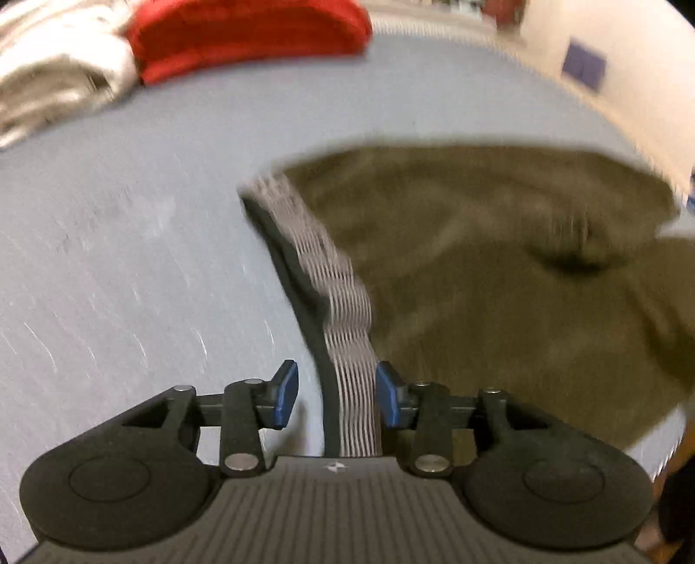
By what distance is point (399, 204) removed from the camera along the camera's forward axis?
0.301m

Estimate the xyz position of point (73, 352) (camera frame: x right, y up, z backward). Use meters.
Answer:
(-0.243, -0.056, -0.220)

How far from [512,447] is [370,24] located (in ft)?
2.991

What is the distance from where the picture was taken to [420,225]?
11.27 inches

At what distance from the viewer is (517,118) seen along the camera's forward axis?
53.9cm

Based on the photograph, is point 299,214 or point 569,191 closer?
point 299,214

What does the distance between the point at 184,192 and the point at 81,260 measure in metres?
0.147

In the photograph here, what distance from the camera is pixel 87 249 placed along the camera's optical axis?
0.943 ft

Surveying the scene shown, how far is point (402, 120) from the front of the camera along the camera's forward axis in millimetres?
462

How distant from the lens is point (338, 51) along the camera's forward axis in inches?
25.97

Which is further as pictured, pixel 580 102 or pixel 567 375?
pixel 580 102

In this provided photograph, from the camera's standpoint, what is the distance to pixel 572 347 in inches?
8.66

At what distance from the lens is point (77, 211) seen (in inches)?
12.76

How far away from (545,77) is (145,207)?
143.2 cm

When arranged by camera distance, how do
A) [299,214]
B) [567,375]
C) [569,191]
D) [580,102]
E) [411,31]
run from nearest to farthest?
[567,375] < [299,214] < [569,191] < [580,102] < [411,31]

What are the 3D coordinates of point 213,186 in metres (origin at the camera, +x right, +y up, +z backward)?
(-0.146, 0.123, -0.347)

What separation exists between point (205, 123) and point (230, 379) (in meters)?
0.424

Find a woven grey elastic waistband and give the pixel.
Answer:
(347, 321)
